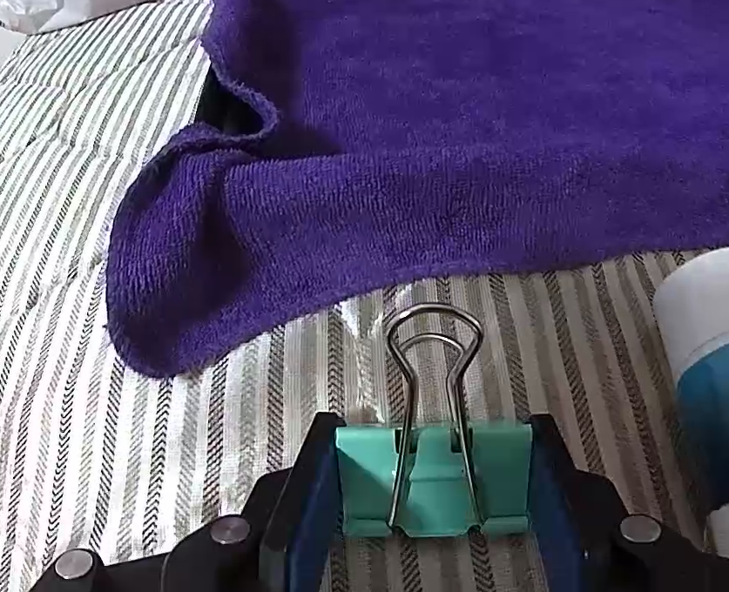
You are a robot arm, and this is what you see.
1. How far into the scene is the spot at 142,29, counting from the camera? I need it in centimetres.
27.7
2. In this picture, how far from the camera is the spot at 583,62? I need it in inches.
8.4
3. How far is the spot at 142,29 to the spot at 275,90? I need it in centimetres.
15.5
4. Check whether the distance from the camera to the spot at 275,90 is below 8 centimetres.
No.
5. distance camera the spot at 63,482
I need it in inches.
4.9
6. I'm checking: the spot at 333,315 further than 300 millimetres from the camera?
No.
